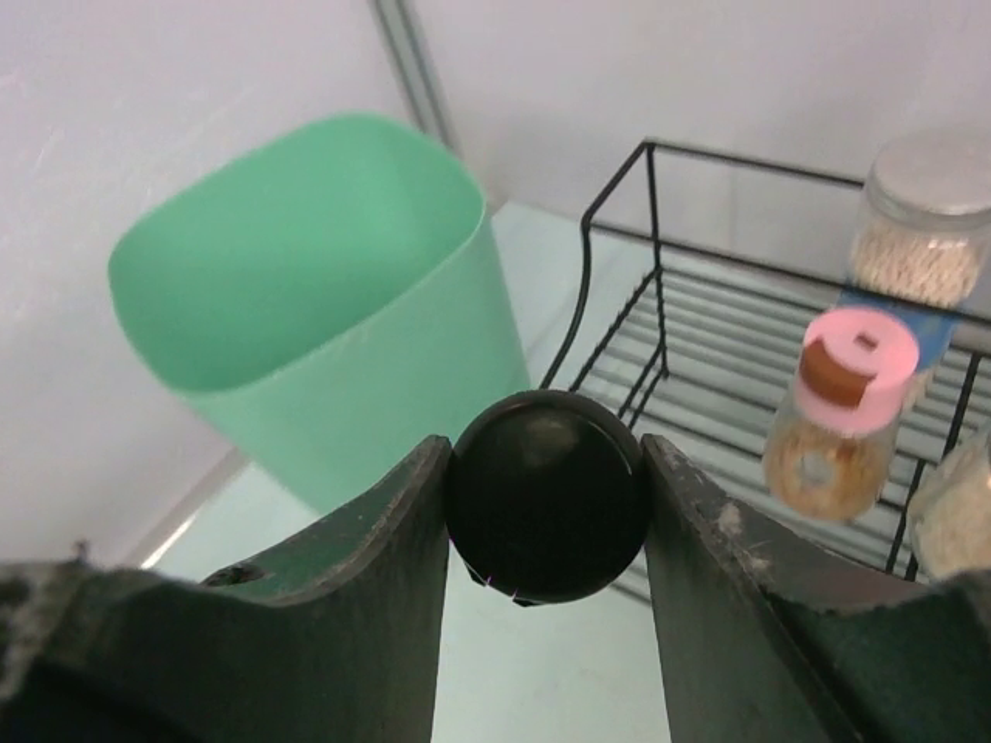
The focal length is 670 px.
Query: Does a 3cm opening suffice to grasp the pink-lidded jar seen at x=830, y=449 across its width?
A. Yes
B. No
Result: B
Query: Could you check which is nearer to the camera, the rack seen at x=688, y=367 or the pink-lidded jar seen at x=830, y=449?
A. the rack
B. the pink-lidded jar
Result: B
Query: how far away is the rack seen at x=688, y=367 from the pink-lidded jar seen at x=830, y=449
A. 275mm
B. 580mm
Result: A
